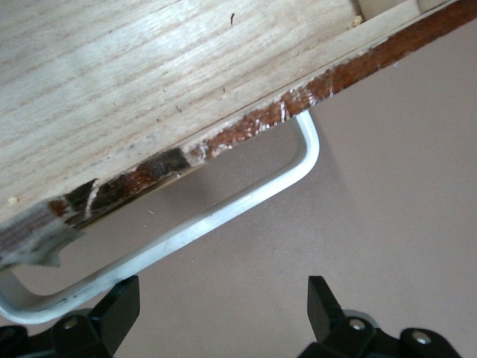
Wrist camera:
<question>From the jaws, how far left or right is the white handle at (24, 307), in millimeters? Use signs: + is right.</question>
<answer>-90</answer>
